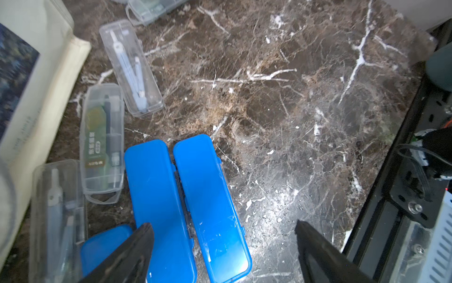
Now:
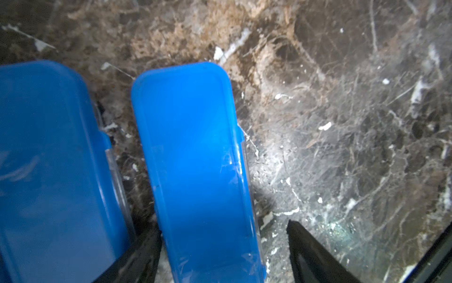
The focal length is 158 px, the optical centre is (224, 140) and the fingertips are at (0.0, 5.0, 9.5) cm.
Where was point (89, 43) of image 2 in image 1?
[162, 132]
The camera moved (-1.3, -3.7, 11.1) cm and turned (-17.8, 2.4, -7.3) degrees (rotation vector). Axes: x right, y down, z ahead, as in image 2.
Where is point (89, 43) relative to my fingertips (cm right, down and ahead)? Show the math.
Match in image 1: (162, 132)
Lens distortion: small
Corrected for the turn = (162, 132) rotated by (17.8, -2.4, 7.3) degrees = (154, 70)
Shift in x = 154 - 89 = 65 px
Pixels from centre = 154 - 224 = -70 px
Depth = (focal length * move right - pixels from centre * move ahead) / shift = (158 * (-1.3) - (-70) * 11.1) / 65 = (-205.4 - (-777)) / 65 = 571.6 / 65 = 8.8 cm
Right of the camera ~ -7.5 cm
Down from the camera ~ -5.1 cm
Offset = (right, down, depth) - fingertips = (-7.5, -5.1, 8.8) - (0.0, 5.0, 9.5) = (-7.5, -10.1, -0.7) cm
Between the fingers? no
